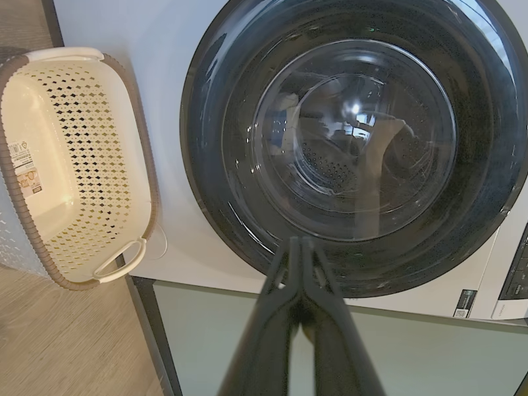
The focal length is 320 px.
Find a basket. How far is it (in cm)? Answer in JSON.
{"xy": [34, 121], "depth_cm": 46.5}
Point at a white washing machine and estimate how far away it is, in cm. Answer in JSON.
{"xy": [388, 108], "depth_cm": 44.5}
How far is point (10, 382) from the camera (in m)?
0.448
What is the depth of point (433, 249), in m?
0.465
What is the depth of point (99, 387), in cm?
63.9
